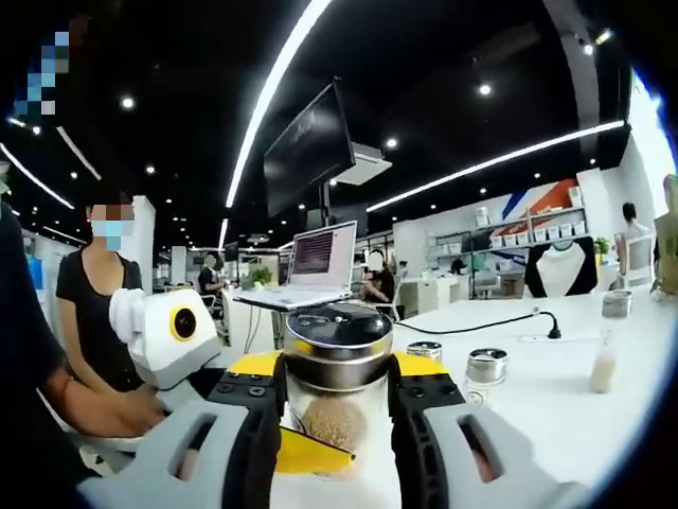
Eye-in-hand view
**Question:** Point (338,246) and point (360,217): which is further from the camera?
**Answer:** point (360,217)

**Question:** distance from point (360,217) to point (384,369) (meters)? A rough figure will do. Number only.
**Answer:** 2.0

**Question:** Let me know the depth of point (384,369). (in meters) A rough figure will do. Number only.
**Answer:** 0.1

